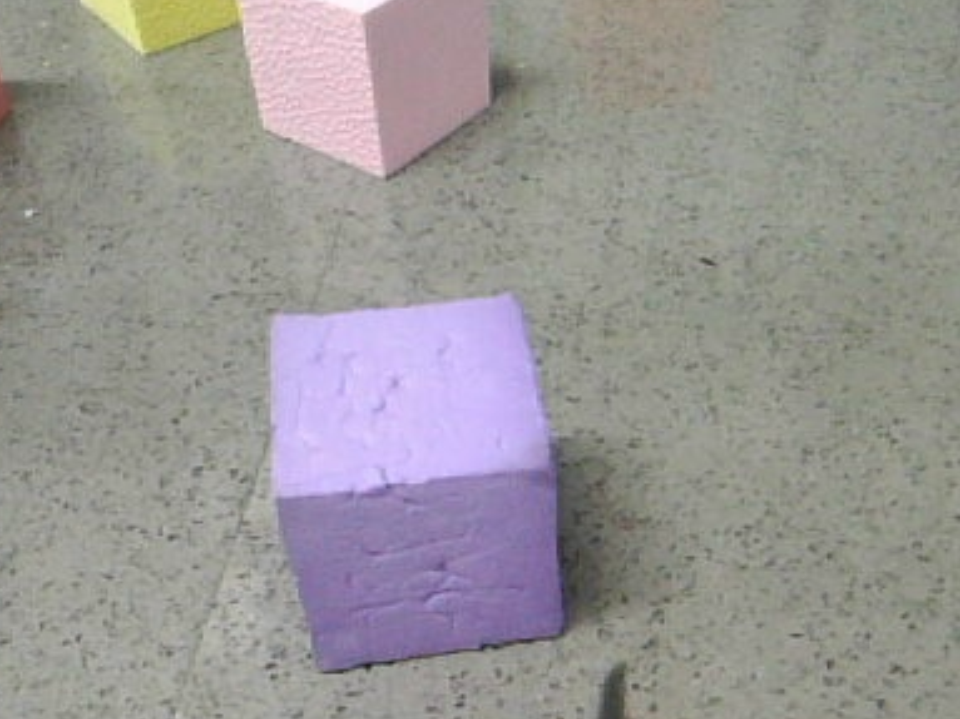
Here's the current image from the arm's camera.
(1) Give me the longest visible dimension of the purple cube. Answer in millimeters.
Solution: 80mm
